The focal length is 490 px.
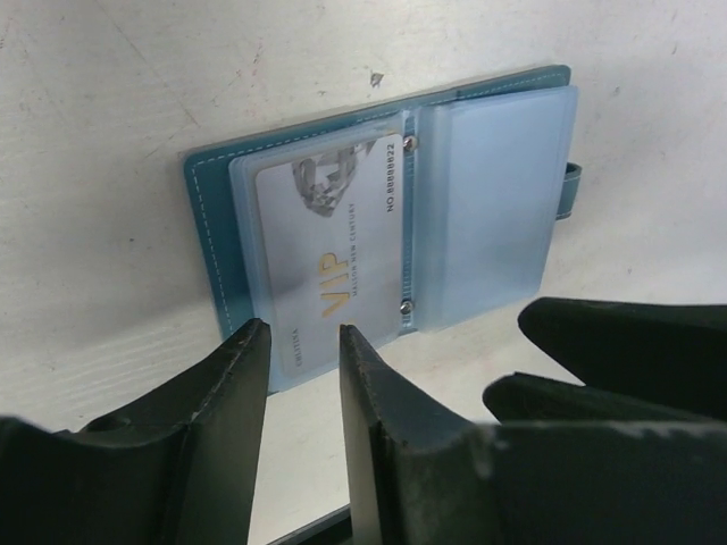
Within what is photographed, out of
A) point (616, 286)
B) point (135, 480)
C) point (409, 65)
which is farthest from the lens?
point (616, 286)

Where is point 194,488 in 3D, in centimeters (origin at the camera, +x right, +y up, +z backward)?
(-2.2, -2.9, -6.3)

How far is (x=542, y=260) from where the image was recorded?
0.713ft

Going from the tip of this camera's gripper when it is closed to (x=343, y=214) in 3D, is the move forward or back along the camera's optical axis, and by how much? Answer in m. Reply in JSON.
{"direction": "forward", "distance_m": 0.021}

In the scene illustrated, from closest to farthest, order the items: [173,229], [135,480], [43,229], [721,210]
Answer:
[135,480]
[43,229]
[173,229]
[721,210]

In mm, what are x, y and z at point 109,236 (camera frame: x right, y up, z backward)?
(-74, 11, -137)

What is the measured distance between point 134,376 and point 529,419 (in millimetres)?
126

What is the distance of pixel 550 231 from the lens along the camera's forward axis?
212 millimetres

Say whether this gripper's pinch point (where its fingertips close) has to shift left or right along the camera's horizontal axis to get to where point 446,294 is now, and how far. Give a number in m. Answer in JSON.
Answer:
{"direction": "right", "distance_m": 0.053}

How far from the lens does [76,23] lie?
111 millimetres

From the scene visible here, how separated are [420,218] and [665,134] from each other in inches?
6.58

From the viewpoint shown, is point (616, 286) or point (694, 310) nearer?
point (694, 310)

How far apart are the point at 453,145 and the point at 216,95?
3.28 inches

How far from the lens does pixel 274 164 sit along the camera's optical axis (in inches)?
5.88

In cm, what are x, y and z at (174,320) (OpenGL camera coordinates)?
(-6.4, -1.6, -16.1)

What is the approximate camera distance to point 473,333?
0.260 metres

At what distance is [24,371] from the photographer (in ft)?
0.461

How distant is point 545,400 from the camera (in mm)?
131

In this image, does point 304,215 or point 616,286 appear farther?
point 616,286

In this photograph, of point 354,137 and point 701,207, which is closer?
point 354,137

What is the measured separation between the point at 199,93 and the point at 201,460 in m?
0.105

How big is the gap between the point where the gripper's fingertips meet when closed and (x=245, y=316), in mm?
34

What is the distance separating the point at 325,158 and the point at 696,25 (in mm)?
204

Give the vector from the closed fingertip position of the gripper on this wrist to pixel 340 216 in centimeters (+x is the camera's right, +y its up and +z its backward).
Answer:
(1.1, 3.8, -2.1)

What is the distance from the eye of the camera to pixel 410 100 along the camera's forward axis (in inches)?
6.78

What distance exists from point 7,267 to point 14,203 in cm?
1.9

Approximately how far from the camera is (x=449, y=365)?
0.261 metres
